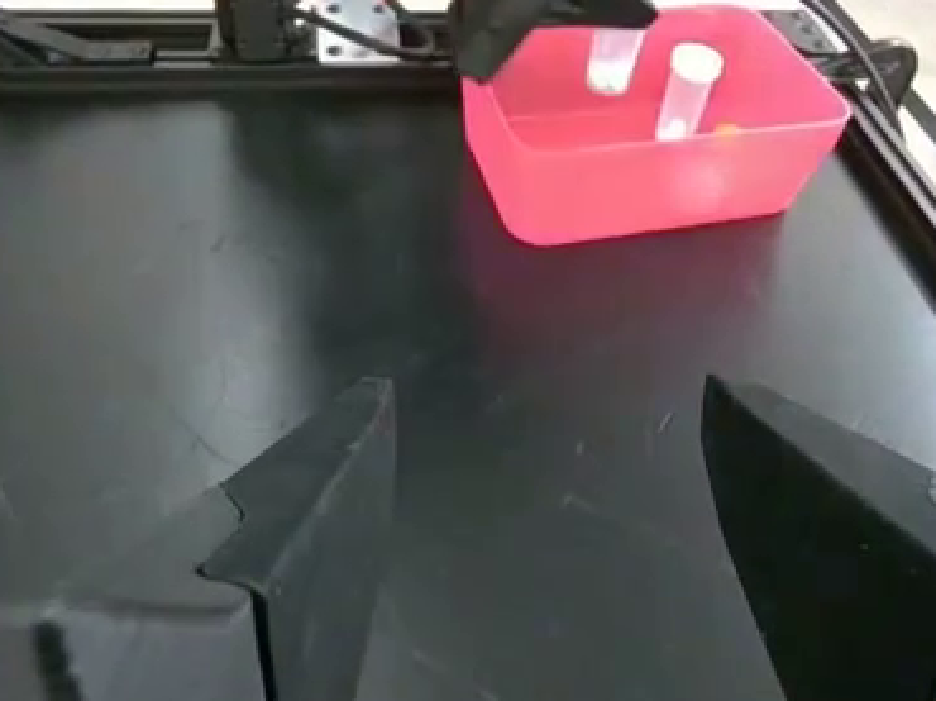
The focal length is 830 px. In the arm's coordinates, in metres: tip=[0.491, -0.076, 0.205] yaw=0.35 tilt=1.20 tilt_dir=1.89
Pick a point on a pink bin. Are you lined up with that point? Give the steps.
Pink bin: at (658, 170)
Going straight down, the gripper lands: below the image
Error right in the image ≈ 0.082 m
Error up in the image ≈ 0.267 m
Image right, in the arm's axes = (cos(yaw), sin(yaw)) = (cos(0.35), sin(0.35)) = (0.939, 0.343)
Image up, in the arm's axes = (-sin(yaw), cos(yaw)) = (-0.343, 0.939)
Move = error right × image right + error up × image up = 0.082 × (0.939, 0.343) + 0.267 × (-0.343, 0.939) = (-0.015, 0.279) m
Goal = tip + move = (0.491, -0.076) + (-0.015, 0.279) = (0.476, 0.203) m
Length of the move = √((-0.015)² + 0.279²) = 0.279 m
Lined up (within 0.02 m)? 0.279 ≥ 0.02, so no
